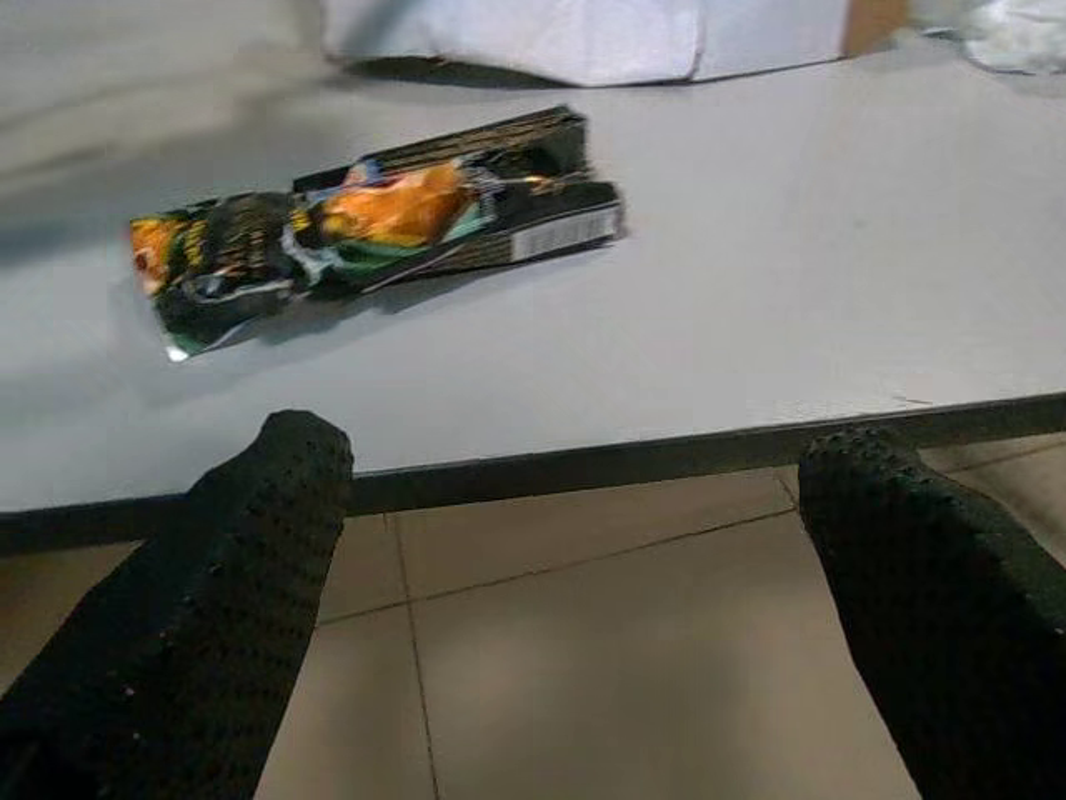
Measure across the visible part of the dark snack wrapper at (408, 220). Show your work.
Real size ≈ 12.7 cm
Endpoints: (146, 293), (592, 170)
Size in the image = sqrt((592 - 146)^2 + (293 - 170)^2) = 463 px
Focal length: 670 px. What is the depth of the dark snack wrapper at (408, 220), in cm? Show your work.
Depth = focal length * real size / size in the image = 670 * 12.7 / 463 = 18.4 cm
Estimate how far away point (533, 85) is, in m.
0.259
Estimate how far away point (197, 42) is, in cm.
29.0
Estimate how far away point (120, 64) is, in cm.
27.8
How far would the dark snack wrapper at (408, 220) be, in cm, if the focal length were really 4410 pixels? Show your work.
Depth = focal length * real size / size in the image = 4410 * 12.7 / 463 = 121.0 cm
